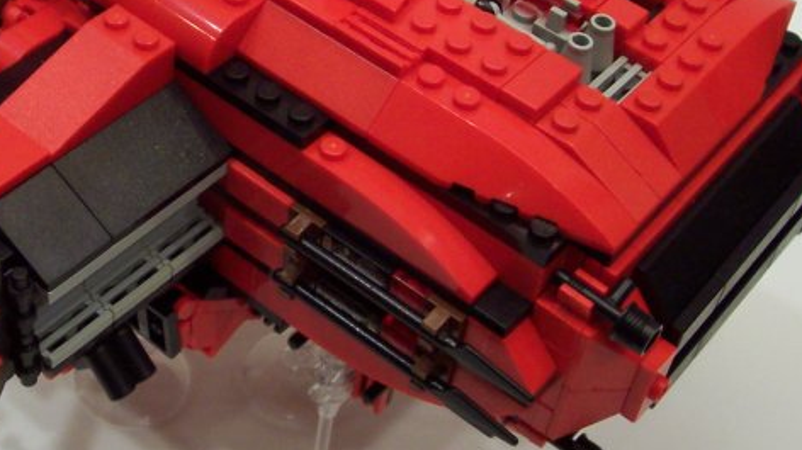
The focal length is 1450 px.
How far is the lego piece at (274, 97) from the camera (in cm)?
27.5
